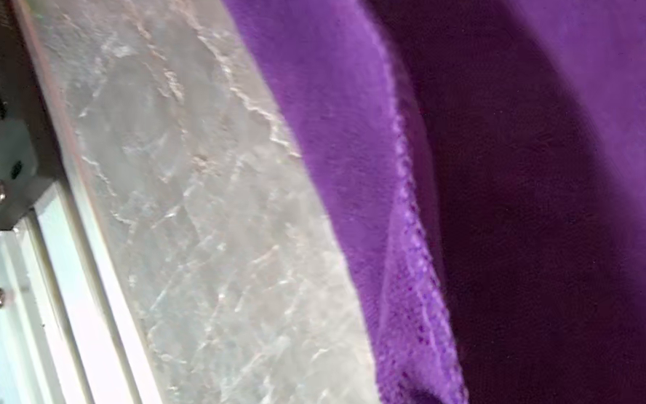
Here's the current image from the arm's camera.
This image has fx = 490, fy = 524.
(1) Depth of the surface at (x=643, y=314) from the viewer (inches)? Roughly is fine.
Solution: I'd say 4 in.
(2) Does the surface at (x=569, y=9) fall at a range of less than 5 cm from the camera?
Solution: no
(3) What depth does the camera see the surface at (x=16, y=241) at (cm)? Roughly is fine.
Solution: 31 cm, roughly.
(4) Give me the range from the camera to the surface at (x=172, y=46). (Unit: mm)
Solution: Looks like 247 mm.
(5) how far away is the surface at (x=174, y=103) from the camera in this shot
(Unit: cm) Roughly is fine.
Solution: The surface at (x=174, y=103) sits about 24 cm away.
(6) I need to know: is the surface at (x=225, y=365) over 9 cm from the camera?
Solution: yes
